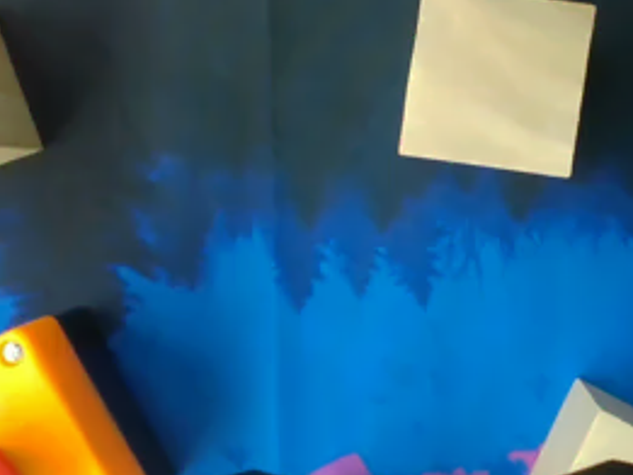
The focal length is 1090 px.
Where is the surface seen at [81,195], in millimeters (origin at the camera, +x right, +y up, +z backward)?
(-89, 17, -432)

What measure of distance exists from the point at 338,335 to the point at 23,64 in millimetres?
158

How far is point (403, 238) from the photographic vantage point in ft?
1.38

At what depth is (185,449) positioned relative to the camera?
1.424ft

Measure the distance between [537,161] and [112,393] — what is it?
18.9cm

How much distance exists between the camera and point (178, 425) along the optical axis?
1.423ft

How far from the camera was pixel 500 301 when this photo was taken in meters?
0.42

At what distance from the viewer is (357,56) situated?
41.8cm

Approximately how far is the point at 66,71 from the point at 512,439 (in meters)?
0.22

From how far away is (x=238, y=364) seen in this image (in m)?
0.43

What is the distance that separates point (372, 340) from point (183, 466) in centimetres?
8.6

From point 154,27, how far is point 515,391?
19.6cm

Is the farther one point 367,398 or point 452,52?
point 367,398

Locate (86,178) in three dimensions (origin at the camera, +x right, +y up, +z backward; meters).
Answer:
(-0.087, 0.023, -0.432)

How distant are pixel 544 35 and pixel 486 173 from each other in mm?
77

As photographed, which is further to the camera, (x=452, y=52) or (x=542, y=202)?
(x=542, y=202)

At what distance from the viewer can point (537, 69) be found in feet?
1.16

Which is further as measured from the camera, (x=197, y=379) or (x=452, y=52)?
(x=197, y=379)

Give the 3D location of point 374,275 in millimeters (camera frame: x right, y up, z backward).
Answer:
(22, -14, -422)

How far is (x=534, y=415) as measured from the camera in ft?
1.38

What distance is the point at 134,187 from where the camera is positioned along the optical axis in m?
0.43
